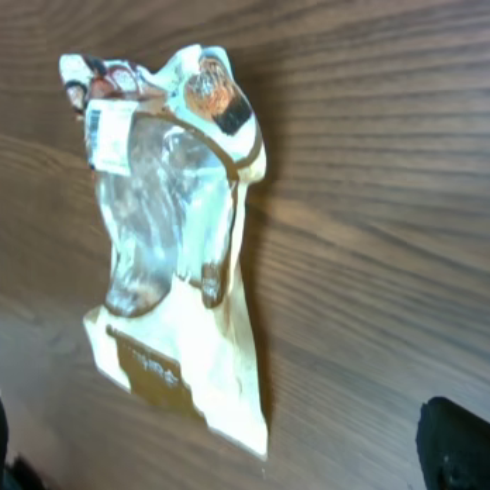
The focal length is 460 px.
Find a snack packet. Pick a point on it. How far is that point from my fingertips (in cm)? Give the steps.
Where the fingertips would meet: pixel (221, 419), depth ≈ 9.5 cm
Snack packet: pixel (175, 145), depth ≈ 22.1 cm
Ahead = object depth − fingertip depth = 22.1 − 9.5 = 12.6 cm
Right of the fingertips ≈ -2.3 cm
Down from the fingertips ≈ -8.6 cm
Straight-line distance = √(ahead² + right² + down²) = √(12.6² + (-2.3)² + (-8.6)²) = 15.4 cm
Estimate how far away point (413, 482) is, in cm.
20.5
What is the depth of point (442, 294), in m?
0.18
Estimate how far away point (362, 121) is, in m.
0.19
